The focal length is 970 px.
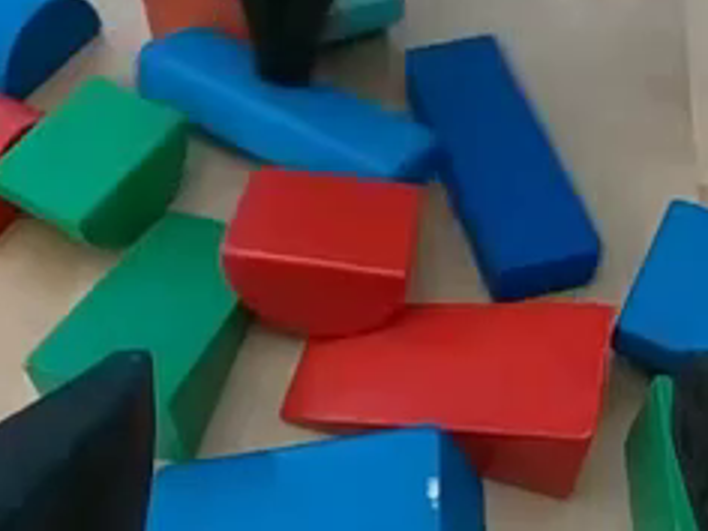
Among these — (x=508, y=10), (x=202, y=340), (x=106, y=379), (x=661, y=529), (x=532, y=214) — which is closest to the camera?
(x=106, y=379)

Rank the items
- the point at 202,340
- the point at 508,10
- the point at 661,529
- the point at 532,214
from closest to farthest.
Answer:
the point at 661,529, the point at 202,340, the point at 532,214, the point at 508,10

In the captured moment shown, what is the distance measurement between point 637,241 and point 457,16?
8.9 cm

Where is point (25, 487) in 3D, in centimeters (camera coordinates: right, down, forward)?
(-2.5, 1.7, 7.3)

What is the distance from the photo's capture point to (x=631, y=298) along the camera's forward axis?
192 millimetres

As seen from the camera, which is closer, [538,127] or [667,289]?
[667,289]

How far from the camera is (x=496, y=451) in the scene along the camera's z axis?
18.1 centimetres

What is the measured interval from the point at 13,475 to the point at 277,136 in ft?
0.52

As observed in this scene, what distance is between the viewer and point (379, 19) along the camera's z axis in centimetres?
26.3

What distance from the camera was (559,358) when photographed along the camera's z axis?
0.18 m

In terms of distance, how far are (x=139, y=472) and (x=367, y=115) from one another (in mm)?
139

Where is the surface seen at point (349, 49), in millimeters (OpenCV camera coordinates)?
(-2, -60, 268)

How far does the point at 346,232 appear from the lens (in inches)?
7.70

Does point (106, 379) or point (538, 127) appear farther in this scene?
point (538, 127)

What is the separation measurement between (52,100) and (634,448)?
17.0 cm

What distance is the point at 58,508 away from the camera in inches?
3.09

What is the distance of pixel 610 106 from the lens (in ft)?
0.83

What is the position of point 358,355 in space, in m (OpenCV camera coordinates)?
(0.001, 0.018, 0.199)

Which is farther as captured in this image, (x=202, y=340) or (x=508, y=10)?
(x=508, y=10)

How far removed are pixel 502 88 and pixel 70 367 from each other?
0.402 feet

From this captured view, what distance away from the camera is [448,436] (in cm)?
17.6

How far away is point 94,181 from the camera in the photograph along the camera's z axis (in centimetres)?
21.3

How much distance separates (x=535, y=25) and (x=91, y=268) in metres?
0.14
